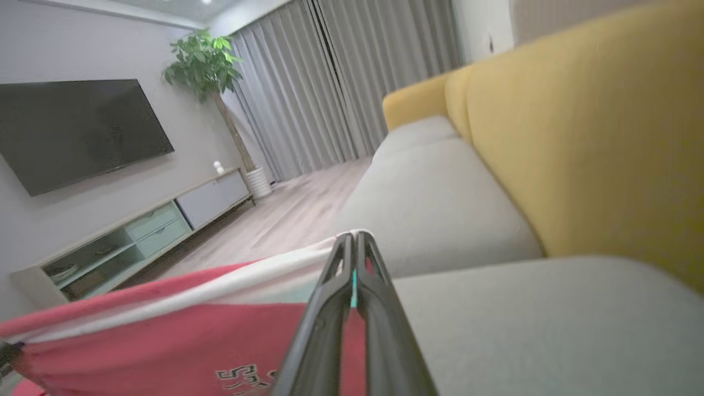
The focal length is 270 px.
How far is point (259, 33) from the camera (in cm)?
344.1
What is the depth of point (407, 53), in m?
3.187
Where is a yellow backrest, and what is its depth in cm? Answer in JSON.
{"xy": [585, 102], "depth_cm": 39.7}
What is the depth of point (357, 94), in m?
3.512
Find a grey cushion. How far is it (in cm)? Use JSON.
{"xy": [429, 201], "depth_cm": 79.1}
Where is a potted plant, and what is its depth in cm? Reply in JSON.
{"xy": [201, 70], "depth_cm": 288.2}
